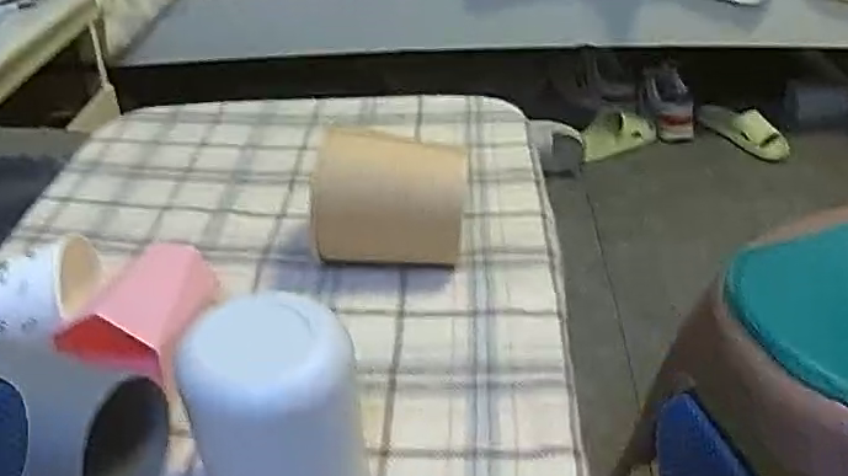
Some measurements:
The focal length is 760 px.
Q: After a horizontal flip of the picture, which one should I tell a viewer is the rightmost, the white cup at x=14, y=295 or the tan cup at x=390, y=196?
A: the white cup
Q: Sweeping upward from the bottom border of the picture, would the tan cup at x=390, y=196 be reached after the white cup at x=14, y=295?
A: yes
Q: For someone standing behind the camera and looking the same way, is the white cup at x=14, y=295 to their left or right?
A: left
